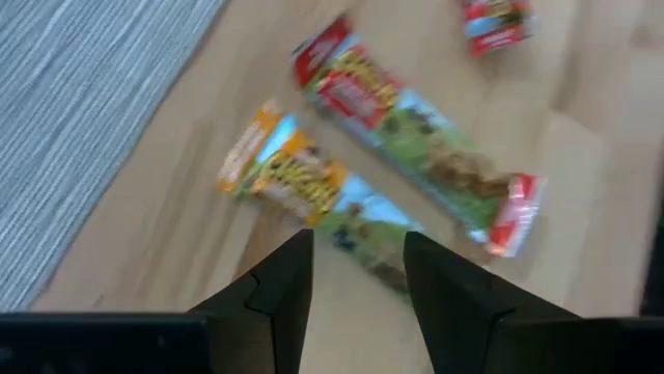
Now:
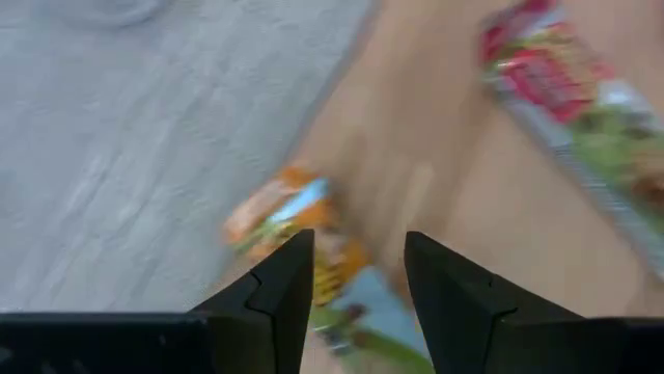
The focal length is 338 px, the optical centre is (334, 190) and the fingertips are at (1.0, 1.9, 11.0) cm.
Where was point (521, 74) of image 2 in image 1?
[333, 92]
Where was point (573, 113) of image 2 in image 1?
[378, 120]
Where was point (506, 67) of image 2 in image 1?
[321, 87]
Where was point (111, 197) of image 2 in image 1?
out of view
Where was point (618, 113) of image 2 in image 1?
[410, 115]
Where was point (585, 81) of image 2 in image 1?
[381, 93]
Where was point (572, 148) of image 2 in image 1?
[385, 147]
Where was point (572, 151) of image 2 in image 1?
[386, 150]
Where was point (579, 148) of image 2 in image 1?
[390, 146]
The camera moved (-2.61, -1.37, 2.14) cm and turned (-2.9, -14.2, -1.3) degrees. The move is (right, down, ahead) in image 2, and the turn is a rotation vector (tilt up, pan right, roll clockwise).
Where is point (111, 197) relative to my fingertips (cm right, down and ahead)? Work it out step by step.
Match in image 1: out of view, so can't triangulate
Depth ≈ 13.6 cm
Right of the camera = (x - centre x) * depth / focal length = (111 - 334) * 13.6 / 338 = -9.0 cm
Down from the camera = (y - centre y) * depth / focal length = (197 - 190) * 13.6 / 338 = 0.3 cm
Offset = (right, down, depth) - fingertips = (-9.0, 0.3, 13.6) - (1.0, 1.9, 11.0) = (-10.0, -1.6, 2.6) cm
If I closed now, would that point be between the fingertips? no
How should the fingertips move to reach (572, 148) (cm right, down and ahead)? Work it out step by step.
Match in image 1: (385, 147)
Lens distortion: small
Corrected for the turn = (385, 147) rotated by (2.9, 14.2, 1.3) degrees = (478, 128)
Parallax in x = 478 - 572 = -94 px
Pixels from centre = 478 - 334 = 144 px
Depth = (focal length * move right - pixels from centre * move ahead) / parallax = (338 * (-2.61) - 144 * 2.14) / (-94) = (-882.18 - 308.16) / (-94) = -1190.34 / (-94) = 12.7 cm
Right of the camera ≈ 9.1 cm
Down from the camera ≈ -1.6 cm
Offset = (right, down, depth) - fingertips = (9.1, -1.6, 12.7) - (1.0, 1.9, 11.0) = (8.1, -3.5, 1.7) cm
If I closed now, would that point be between the fingertips? no
